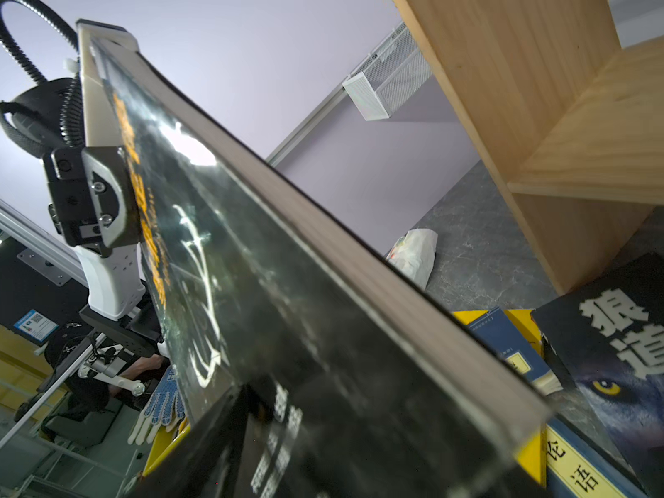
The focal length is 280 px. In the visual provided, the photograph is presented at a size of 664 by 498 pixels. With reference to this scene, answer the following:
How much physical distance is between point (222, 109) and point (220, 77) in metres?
0.063

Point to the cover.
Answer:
(280, 302)

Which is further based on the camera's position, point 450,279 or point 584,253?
point 450,279

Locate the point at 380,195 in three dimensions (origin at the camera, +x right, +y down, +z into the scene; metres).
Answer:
(0.136, -0.141, 0.770)

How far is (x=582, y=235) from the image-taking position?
0.348 m

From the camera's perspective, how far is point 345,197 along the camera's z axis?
2.477ft

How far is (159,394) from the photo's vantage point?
35.79 inches

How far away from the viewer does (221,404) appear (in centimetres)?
8.1

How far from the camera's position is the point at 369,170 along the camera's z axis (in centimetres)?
74.9

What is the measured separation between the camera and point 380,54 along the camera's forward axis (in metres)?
0.667

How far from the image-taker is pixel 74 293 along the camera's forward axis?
30.52 inches

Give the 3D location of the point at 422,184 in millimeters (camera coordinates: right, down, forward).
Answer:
(258, -172, 785)

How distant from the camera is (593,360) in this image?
0.308 m

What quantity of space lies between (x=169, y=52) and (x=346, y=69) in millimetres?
400

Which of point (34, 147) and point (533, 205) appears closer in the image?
point (34, 147)

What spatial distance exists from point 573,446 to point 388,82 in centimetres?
59.0

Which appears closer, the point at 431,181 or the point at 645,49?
the point at 645,49

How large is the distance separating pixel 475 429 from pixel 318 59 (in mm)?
777
